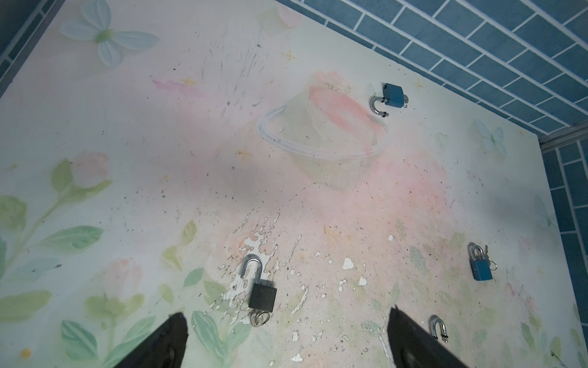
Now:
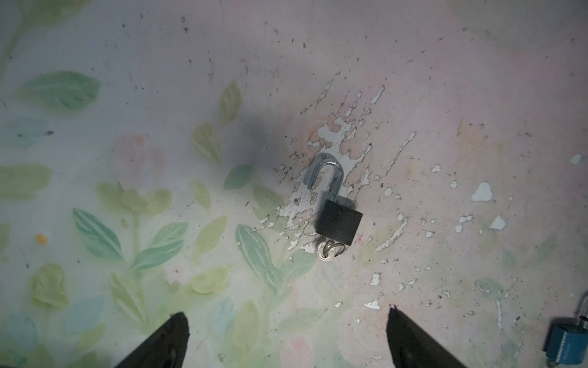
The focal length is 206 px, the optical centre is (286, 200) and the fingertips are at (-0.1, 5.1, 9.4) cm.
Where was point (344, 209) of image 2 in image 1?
[264, 287]
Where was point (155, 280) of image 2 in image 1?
out of view
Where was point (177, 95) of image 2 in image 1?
[154, 231]
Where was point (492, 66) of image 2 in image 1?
[332, 198]
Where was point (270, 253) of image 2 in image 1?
[217, 330]
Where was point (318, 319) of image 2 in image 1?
out of view
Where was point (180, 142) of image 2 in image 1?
[154, 259]
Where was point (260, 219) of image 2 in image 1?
[209, 304]
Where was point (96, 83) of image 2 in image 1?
[100, 231]
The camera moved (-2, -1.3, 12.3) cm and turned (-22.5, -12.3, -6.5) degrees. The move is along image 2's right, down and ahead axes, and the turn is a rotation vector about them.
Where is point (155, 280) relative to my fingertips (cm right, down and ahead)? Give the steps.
Match in image 1: out of view, so can't triangulate
Depth: about 17.5 cm
Right of the camera: about -11.1 cm
Down from the camera: about 6.2 cm
Offset = (right, down, depth) - fingertips = (-11.1, 6.2, 17.5) - (-0.1, 5.1, 9.4) = (-11.0, 1.1, 8.1) cm
Between the fingers? no
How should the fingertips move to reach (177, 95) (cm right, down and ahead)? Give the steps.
Match in image 1: (154, 231)
Lens distortion: small, but non-square pixels can throw off triangulation
Depth: about 15.7 cm
Right of the camera: about -8.3 cm
Down from the camera: about -7.5 cm
Offset = (right, down, depth) - fingertips = (-8.3, -7.5, 15.7) - (-0.1, 5.1, 9.4) = (-8.2, -12.6, 6.3) cm
Between the fingers? no
